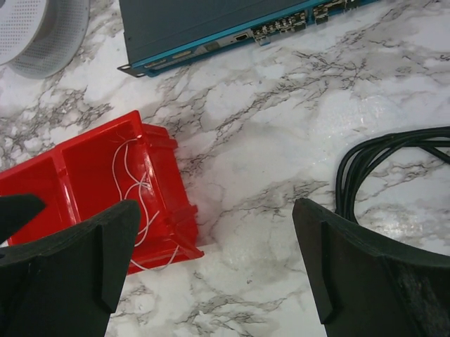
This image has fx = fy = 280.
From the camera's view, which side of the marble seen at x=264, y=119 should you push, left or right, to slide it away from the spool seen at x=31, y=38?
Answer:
left
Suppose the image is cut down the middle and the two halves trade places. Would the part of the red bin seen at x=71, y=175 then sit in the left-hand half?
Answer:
no
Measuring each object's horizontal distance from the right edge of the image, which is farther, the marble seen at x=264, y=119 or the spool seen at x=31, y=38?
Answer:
the spool
